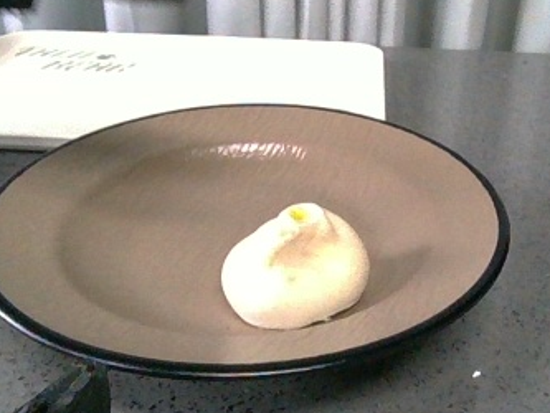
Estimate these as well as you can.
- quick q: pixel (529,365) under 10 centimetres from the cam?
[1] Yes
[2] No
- 2
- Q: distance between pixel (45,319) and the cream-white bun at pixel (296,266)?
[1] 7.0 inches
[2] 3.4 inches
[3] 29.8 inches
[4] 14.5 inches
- 2
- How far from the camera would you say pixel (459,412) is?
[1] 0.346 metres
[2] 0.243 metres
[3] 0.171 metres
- 2
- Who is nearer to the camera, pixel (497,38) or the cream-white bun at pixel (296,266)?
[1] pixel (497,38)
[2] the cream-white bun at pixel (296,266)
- 2
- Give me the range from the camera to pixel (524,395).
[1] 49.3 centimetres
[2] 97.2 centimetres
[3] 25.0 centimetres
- 3
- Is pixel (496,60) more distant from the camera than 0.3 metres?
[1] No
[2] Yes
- 2
